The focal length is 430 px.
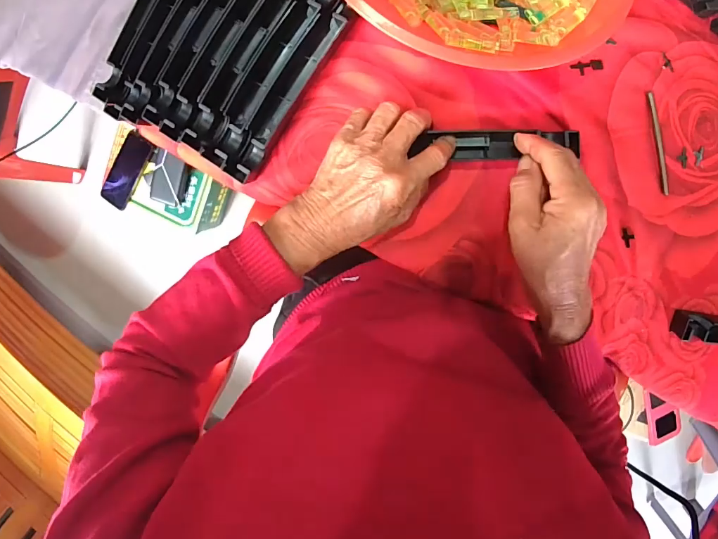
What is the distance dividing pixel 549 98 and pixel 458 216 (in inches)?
5.15

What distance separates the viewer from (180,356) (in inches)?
11.66

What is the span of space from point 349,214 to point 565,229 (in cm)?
15.0

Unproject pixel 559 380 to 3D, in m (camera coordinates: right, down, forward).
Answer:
(0.153, 0.085, 0.298)

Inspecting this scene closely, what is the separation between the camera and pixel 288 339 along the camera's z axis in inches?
15.74

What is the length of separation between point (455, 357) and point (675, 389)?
1.088 feet

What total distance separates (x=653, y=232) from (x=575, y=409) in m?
0.195

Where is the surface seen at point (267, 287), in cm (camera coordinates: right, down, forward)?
(-6.7, 1.3, 31.3)

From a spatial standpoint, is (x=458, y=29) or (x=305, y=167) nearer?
(x=458, y=29)

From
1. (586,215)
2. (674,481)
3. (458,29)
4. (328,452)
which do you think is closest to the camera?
(328,452)

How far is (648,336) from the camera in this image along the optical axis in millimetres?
383

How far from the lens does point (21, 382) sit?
2.634 ft

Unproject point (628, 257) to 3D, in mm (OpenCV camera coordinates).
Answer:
(258, -11, 356)

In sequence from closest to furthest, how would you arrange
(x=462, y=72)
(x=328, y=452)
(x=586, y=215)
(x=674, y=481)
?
1. (x=328, y=452)
2. (x=586, y=215)
3. (x=462, y=72)
4. (x=674, y=481)

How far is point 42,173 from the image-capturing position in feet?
3.302

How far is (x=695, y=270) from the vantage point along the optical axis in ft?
1.165

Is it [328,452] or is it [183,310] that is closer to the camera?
[328,452]

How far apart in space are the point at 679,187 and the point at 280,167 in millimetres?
383

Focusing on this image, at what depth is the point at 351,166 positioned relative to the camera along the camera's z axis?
0.300m

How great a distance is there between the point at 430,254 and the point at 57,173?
1.143 metres

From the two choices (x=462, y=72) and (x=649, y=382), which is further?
(x=649, y=382)

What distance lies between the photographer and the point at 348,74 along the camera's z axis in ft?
1.115

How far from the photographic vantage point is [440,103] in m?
0.340
